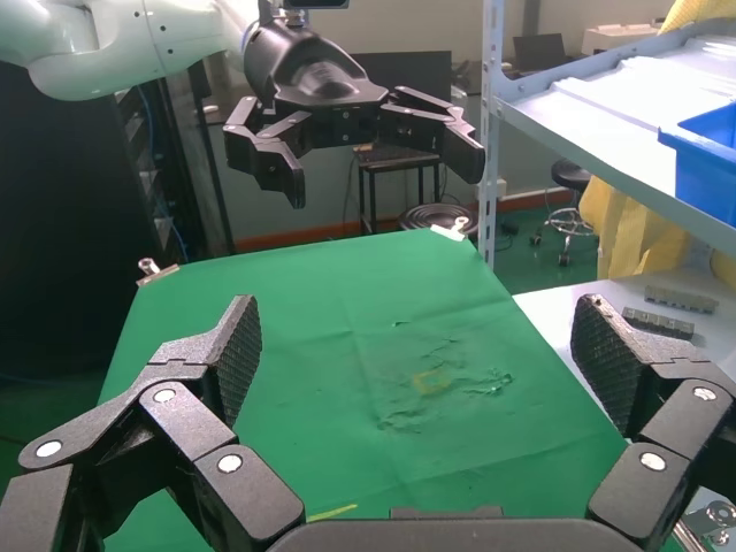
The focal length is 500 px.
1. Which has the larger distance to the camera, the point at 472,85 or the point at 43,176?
point at 472,85
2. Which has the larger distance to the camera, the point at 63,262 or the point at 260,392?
point at 63,262
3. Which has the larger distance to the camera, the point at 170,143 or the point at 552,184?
point at 552,184
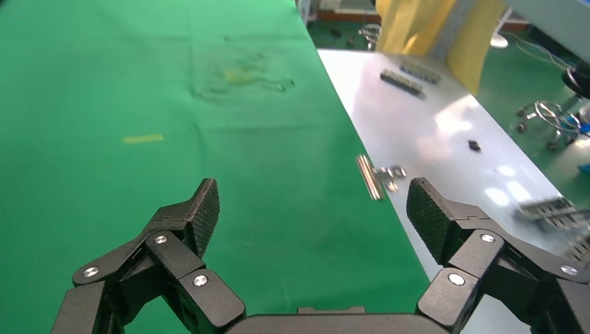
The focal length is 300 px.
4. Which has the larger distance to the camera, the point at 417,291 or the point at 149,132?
point at 149,132
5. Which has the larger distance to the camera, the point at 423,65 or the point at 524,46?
point at 524,46
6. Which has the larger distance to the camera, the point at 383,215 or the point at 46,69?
point at 46,69
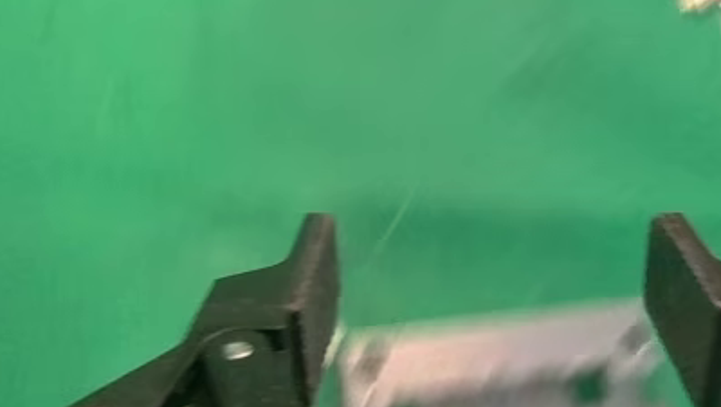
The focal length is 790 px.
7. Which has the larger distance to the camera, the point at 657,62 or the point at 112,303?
point at 657,62
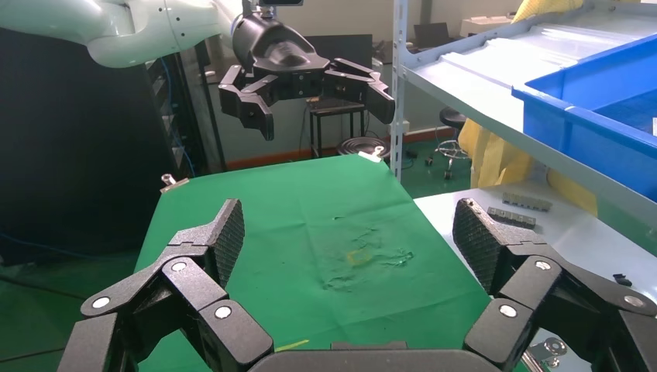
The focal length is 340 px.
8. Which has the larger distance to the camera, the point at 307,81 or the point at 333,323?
point at 333,323
